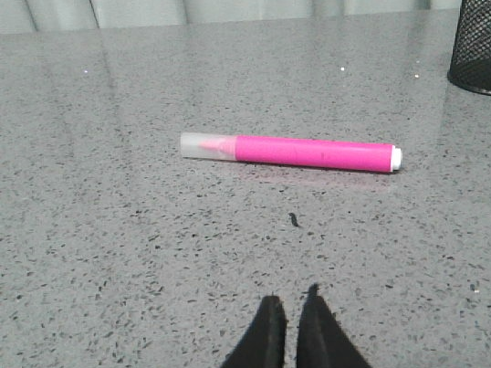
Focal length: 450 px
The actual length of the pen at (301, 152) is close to 5.3 inches.
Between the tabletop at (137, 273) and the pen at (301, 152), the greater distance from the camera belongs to the pen.
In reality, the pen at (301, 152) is 0.6 inches wide.
